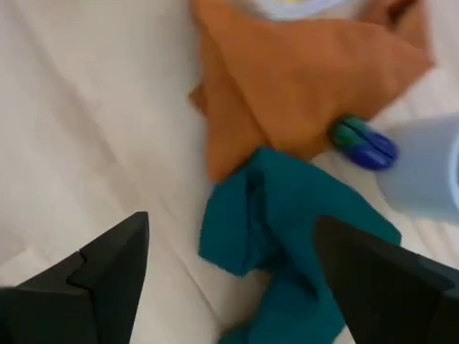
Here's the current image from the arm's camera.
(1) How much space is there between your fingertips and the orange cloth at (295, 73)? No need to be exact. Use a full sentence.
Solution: Measured at the fingertips, my distance to the orange cloth is 151 mm.
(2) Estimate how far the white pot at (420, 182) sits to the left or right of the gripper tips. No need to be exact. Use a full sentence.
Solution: In the left-right direction, the white pot at (420, 182) is displaced from the claw by 166 mm to the right.
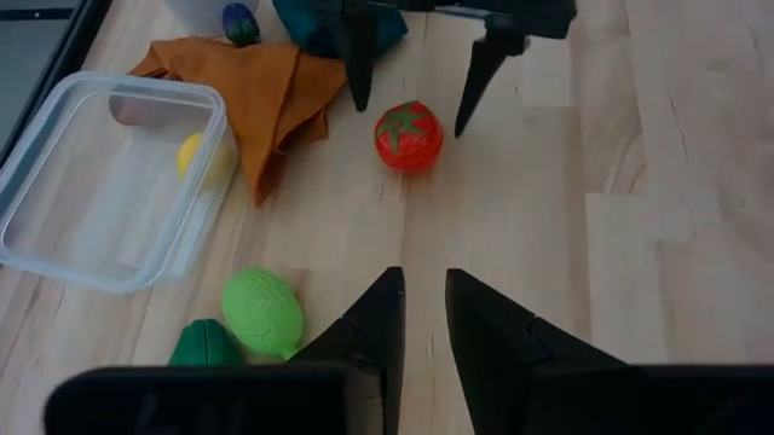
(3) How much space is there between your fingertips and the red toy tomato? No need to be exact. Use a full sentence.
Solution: Measured at the fingertips, my distance to the red toy tomato is 202 mm.
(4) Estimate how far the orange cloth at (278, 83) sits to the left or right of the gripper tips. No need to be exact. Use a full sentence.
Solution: In the left-right direction, the orange cloth is displaced from the claw by 105 mm to the left.
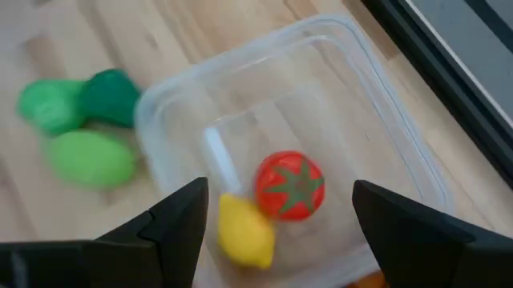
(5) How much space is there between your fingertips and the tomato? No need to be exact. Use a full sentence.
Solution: Measured at the fingertips, my distance to the tomato is 78 mm.
